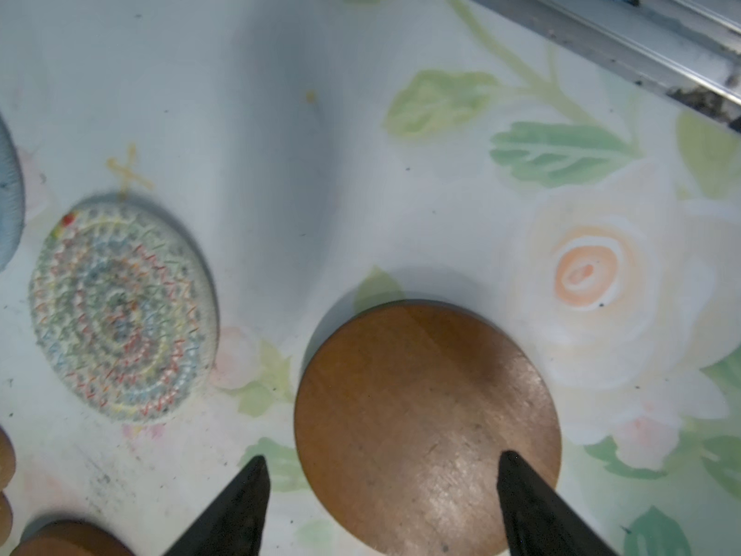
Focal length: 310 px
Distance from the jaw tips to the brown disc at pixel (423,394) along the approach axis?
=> 3.2 centimetres
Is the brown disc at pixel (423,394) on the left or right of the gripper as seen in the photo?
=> Right
